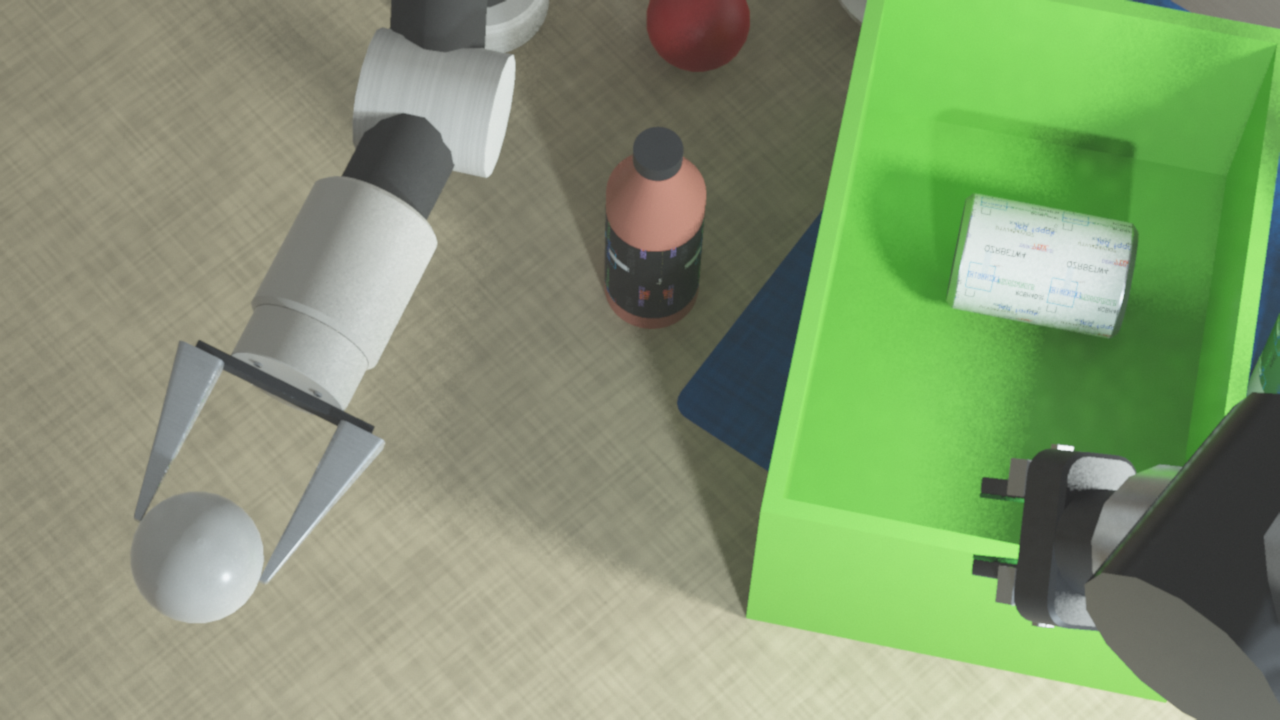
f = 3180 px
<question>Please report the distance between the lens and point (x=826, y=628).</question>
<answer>Maybe 1.94m.</answer>
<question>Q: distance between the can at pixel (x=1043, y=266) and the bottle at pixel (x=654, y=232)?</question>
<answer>~0.25m</answer>
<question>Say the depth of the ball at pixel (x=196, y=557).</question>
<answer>Maybe 1.57m.</answer>
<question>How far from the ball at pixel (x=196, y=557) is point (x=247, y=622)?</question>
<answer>Around 0.38m, point to point.</answer>
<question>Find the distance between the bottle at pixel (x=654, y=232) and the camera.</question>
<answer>It's 1.92m away.</answer>
